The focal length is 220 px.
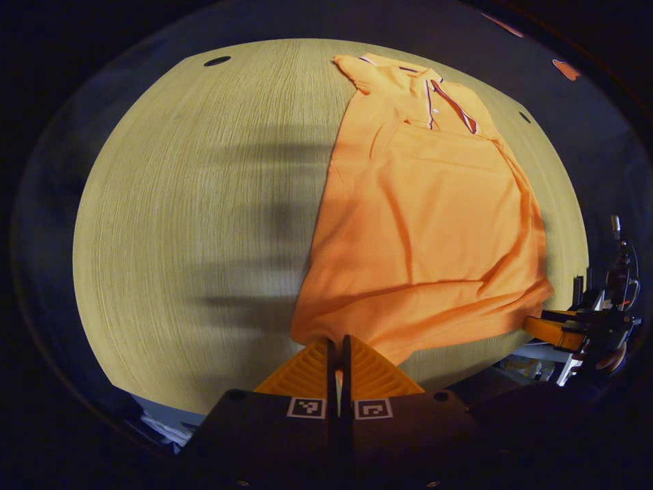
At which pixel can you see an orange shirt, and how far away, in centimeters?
[427, 224], 21.5 centimeters

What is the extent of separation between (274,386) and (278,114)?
300 mm

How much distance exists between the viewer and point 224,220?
0.197 meters

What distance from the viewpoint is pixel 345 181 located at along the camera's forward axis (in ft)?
0.701

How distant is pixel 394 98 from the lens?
0.765 feet

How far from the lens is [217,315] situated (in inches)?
7.23

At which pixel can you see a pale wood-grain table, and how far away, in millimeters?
(196,224), 193 millimeters

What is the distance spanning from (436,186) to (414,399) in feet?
0.791

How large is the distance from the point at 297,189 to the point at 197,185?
11.3cm

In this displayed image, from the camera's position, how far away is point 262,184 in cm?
20.7

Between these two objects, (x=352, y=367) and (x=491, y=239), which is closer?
(x=352, y=367)

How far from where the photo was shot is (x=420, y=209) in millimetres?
217

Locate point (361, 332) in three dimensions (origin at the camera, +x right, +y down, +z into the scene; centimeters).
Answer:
(3.0, 8.8, 17.6)

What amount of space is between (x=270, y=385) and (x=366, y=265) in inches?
5.80

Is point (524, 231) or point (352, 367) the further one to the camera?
point (524, 231)

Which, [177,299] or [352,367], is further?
[177,299]

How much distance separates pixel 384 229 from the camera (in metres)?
0.208

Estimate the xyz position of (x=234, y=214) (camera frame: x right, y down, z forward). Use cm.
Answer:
(-9.1, -3.5, 19.9)

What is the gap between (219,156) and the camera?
20.8 cm
